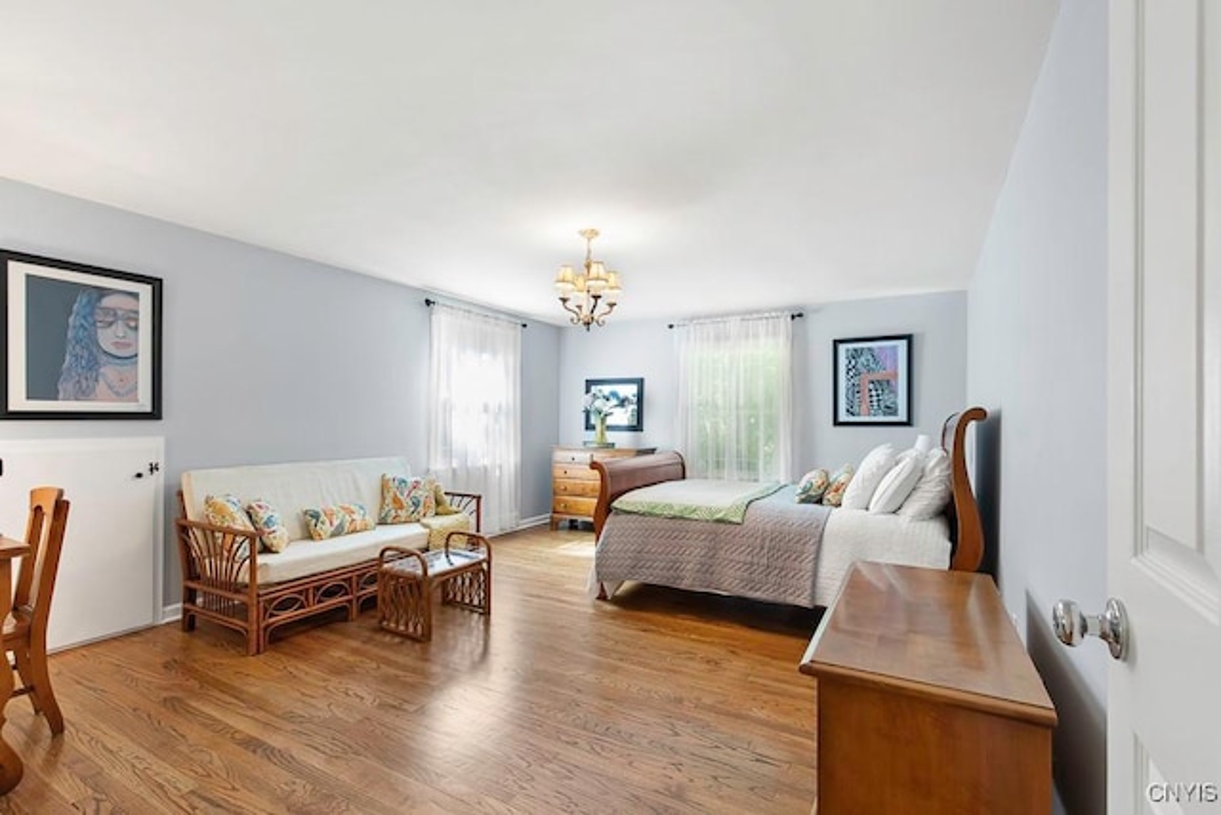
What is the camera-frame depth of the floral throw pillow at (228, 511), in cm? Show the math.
Edge pixels: (202, 511), (250, 519)
True size parallel to the image plane ≈ 27.6 cm
Apparent size = sqrt((250 - 202)^2 + (519 - 511)^2) = 49 px
Focal length ≈ 590 px
Depth = focal length * true size / apparent size = 590 * 27.6 / 49 = 332.3 cm
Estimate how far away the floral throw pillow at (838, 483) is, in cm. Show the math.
Edge pixels: (847, 465), (829, 506)
True size parallel to the image plane ≈ 29.4 cm
Apparent size = sqrt((847 - 829)^2 + (506 - 465)^2) = 45 px
Depth = focal length * true size / apparent size = 590 * 29.4 / 45 = 385.5 cm
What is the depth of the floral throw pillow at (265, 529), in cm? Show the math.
Edge pixels: (256, 500), (281, 552)
True size parallel to the image plane ≈ 34.3 cm
Apparent size = sqrt((281 - 256)^2 + (552 - 500)^2) = 58 px
Depth = focal length * true size / apparent size = 590 * 34.3 / 58 = 348.9 cm
